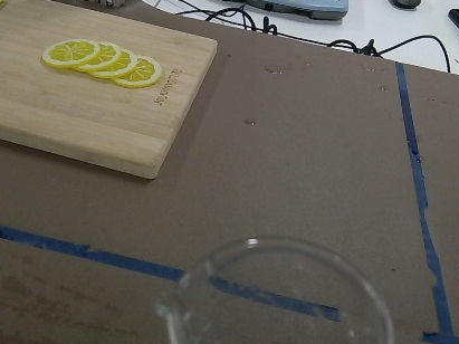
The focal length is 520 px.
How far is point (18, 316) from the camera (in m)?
0.330
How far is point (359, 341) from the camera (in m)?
0.351
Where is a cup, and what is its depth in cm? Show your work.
Location: (271, 305)
Endpoints: (156, 307), (385, 307)
Apparent span = 385 - 156 = 229 px
Real span ~ 16.2 cm
Distance = focal length * real span / apparent span = 520 * 16.2 / 229 = 36.8 cm
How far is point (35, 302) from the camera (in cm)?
33.9
